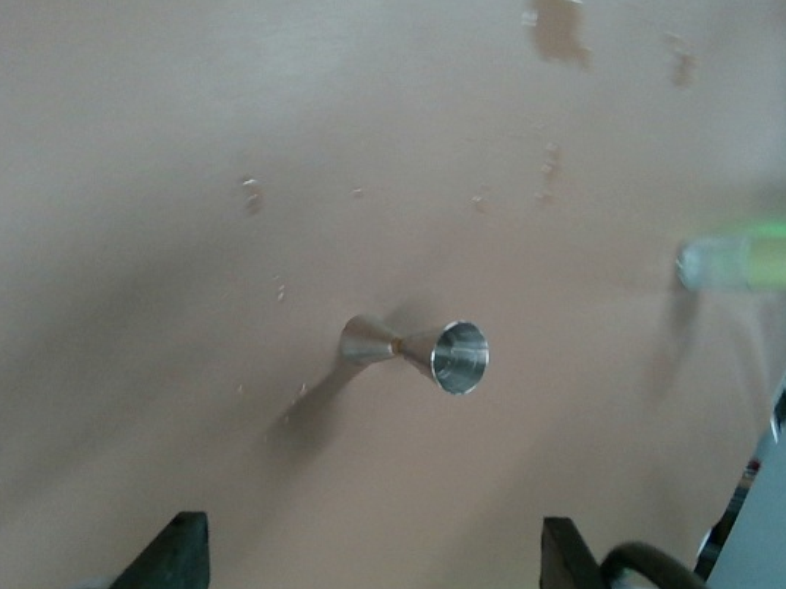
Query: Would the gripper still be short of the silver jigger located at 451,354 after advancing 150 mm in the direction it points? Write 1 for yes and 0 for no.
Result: 1
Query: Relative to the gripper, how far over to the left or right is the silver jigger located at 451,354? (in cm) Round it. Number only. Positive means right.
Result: 4
